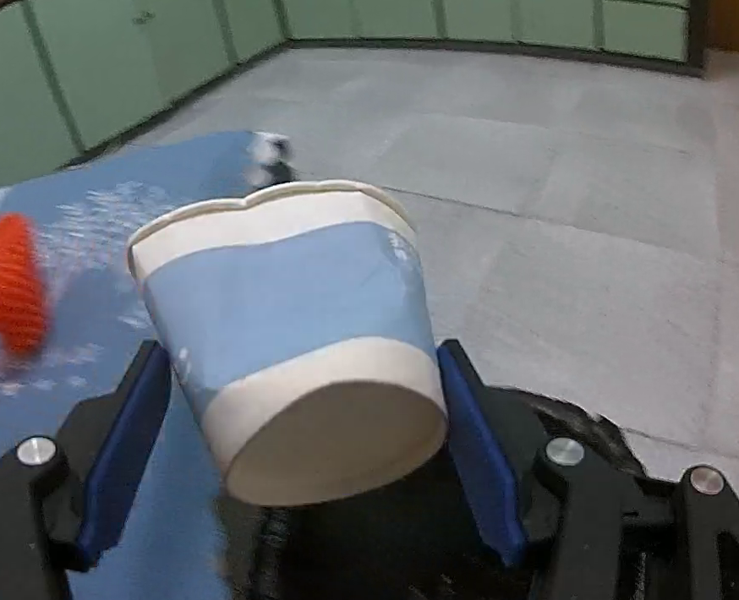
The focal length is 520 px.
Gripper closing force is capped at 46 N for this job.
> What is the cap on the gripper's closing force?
46 N
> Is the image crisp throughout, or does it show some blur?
It shows some blur
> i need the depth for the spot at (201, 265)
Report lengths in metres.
~0.12m
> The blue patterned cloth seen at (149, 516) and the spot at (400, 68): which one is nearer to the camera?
The blue patterned cloth seen at (149, 516)
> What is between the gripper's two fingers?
A paper cup
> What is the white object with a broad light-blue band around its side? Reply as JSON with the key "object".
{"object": "paper cup"}
